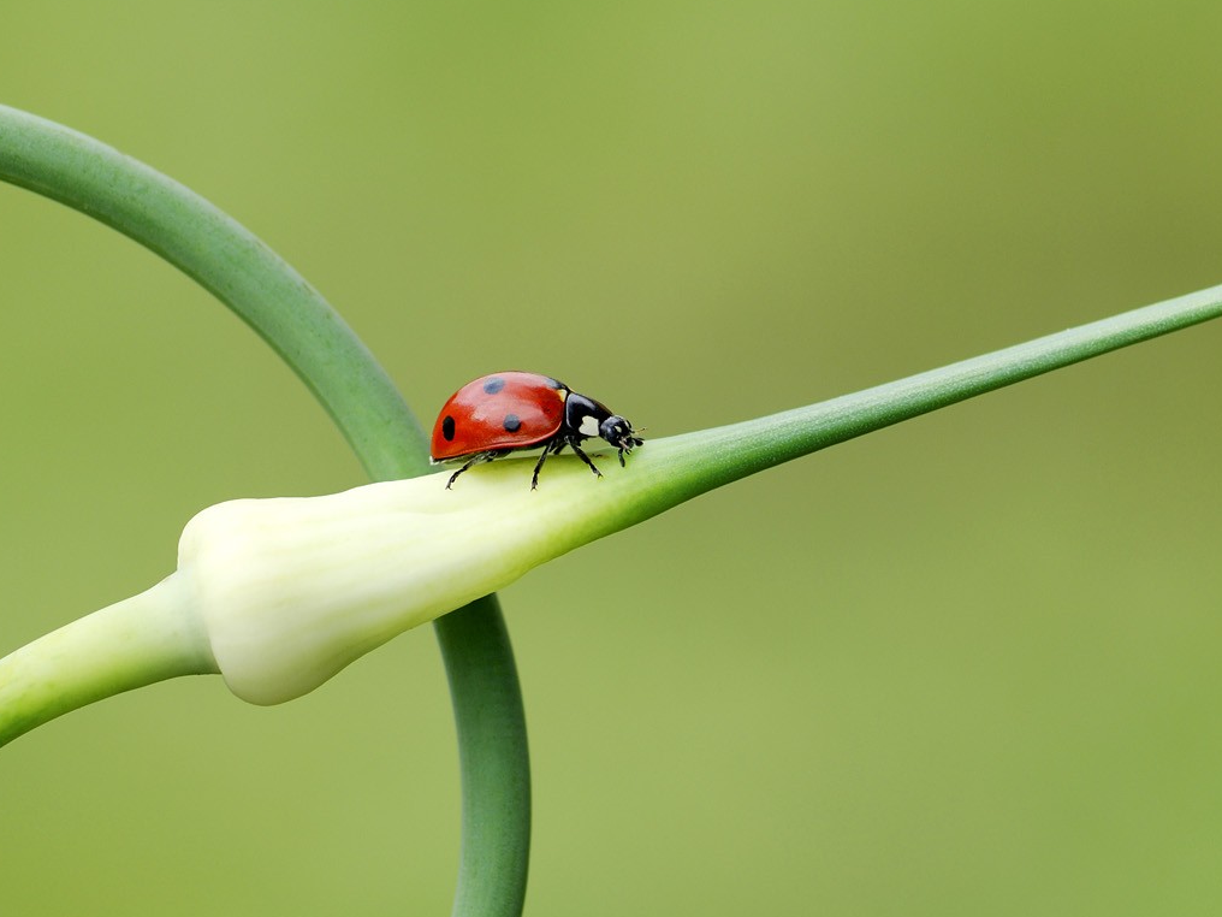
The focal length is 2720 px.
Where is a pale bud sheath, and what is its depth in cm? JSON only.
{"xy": [367, 566], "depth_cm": 9.6}
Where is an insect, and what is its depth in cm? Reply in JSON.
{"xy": [522, 424], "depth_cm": 10.6}
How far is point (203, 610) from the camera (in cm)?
9.6
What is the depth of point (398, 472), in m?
0.100
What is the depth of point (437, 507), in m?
0.097
